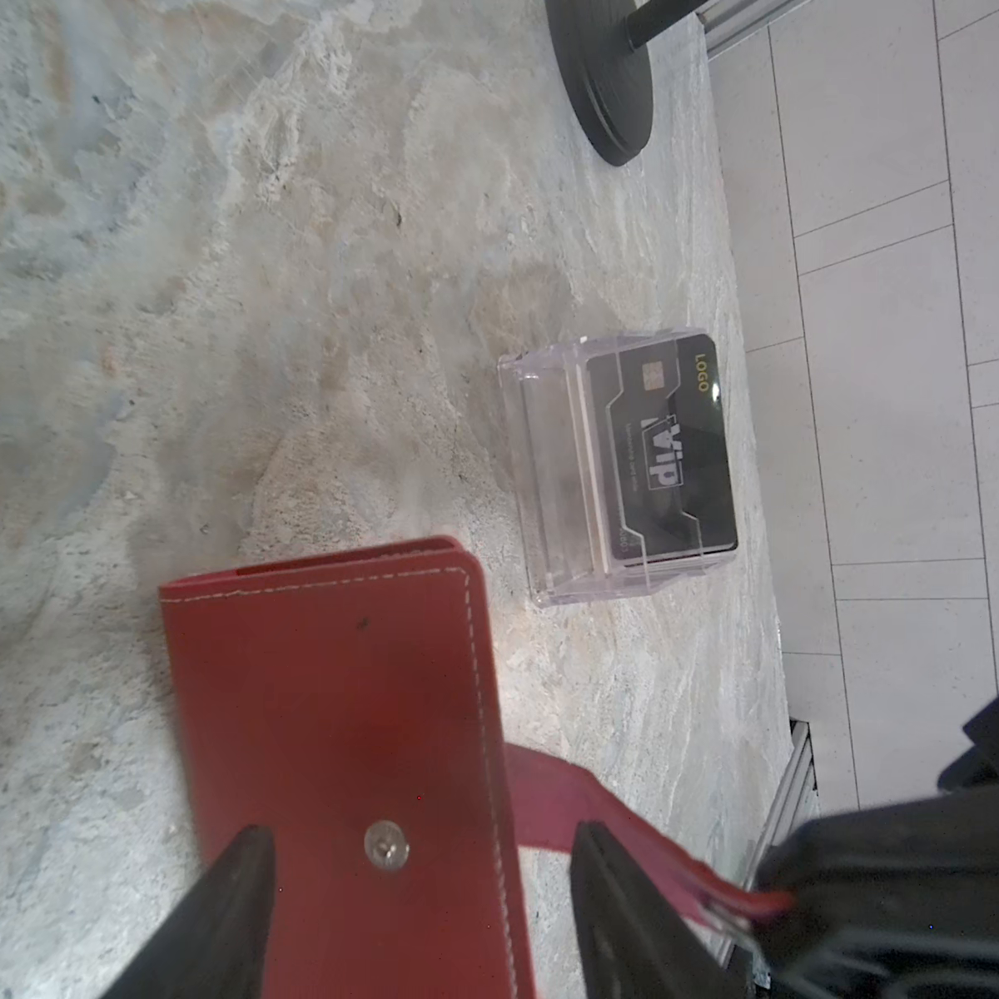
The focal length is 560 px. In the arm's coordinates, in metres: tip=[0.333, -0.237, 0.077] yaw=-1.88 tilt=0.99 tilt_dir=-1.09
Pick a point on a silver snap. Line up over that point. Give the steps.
Silver snap: at (386, 847)
Spot straight below the gripper: (321, 815)
Offset right in the image ~ 0.009 m
Offset up in the image ~ -0.005 m
Image right, in the arm's axes = (cos(yaw), sin(yaw)) = (cos(-1.88), sin(-1.88)) = (-0.304, -0.953)
Image up, in the arm's axes = (-sin(yaw), cos(yaw)) = (0.953, -0.304)
Move = offset right * image right + offset up * image up = 0.009 * (-0.304, -0.953) + (-0.005) * (0.953, -0.304) = (-0.008, -0.007) m
New position = tip + move = (0.333, -0.237) + (-0.008, -0.007) = (0.325, -0.244) m
Length of the move = sqrt((-0.008)**2 + (-0.007)**2) = 0.011 m
Lined up before the move (within 0.02 m)? 0.011 < 0.02, so yes
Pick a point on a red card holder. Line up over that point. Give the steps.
Red card holder: at (345, 734)
Spot straight below the gripper: (321, 815)
Offset right in the image ~ 0.001 m
Offset up in the image ~ 0.015 m
Image right, in the arm's axes = (cos(yaw), sin(yaw)) = (cos(-1.88), sin(-1.88)) = (-0.304, -0.953)
Image up, in the arm's axes = (-sin(yaw), cos(yaw)) = (0.953, -0.304)
Move = offset right * image right + offset up * image up = 0.001 * (-0.304, -0.953) + 0.015 * (0.953, -0.304) = (0.014, -0.006) m
New position = tip + move = (0.333, -0.237) + (0.014, -0.006) = (0.347, -0.243) m
Length of the move = sqrt(0.014**2 + (-0.006)**2) = 0.015 m
Lined up before the move (within 0.02 m)? 0.015 < 0.02, so yes
